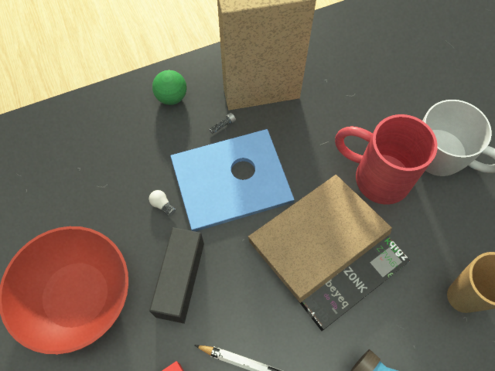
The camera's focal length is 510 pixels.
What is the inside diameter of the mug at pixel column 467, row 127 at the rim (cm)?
7.1 centimetres

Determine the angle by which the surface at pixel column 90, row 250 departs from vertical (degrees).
42 degrees

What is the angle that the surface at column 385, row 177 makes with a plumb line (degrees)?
0 degrees

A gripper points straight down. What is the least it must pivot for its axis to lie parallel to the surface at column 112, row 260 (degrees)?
35 degrees

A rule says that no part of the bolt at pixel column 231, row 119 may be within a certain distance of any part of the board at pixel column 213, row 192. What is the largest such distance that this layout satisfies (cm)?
1.5 centimetres

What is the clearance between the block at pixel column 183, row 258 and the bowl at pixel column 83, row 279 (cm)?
2.6 centimetres

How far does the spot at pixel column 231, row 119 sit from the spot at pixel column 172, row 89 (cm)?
8.1 centimetres

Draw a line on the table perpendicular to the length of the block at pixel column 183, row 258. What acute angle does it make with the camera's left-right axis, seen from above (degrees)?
11 degrees

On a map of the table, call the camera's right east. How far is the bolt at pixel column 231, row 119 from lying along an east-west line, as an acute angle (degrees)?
38 degrees

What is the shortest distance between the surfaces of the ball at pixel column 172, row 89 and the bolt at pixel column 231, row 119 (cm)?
5.2 centimetres

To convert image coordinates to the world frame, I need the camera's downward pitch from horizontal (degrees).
66 degrees

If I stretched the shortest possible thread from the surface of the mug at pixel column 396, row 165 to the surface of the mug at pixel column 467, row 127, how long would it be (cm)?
0.9 centimetres

